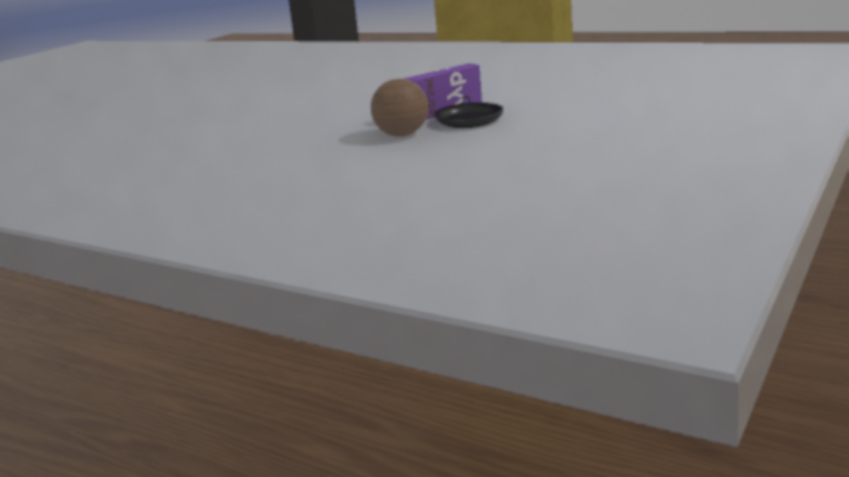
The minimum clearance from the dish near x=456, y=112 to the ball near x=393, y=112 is 1.1 centimetres.
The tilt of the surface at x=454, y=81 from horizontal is 90 degrees.
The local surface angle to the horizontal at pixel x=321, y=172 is 0 degrees.
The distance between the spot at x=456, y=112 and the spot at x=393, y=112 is 8.1 centimetres.
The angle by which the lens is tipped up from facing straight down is 68 degrees.
